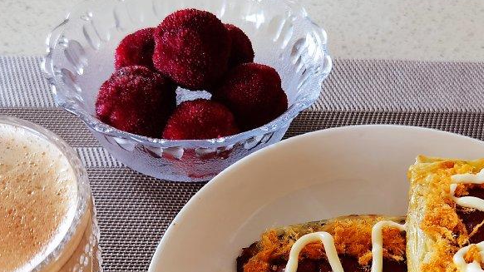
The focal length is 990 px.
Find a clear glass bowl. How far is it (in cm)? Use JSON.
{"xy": [150, 7], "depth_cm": 48.4}
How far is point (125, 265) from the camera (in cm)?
41.7
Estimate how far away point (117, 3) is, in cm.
47.6
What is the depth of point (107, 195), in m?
0.44
